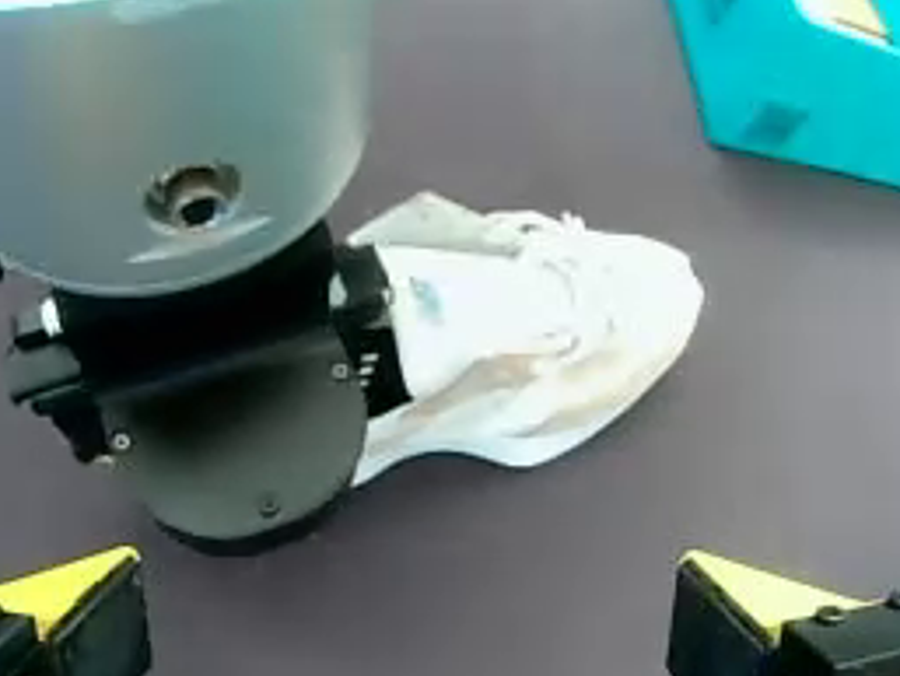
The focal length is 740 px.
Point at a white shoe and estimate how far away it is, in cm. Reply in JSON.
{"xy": [537, 327], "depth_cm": 33.4}
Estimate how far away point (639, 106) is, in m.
0.530
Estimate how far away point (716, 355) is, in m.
0.442
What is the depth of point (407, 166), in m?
0.468
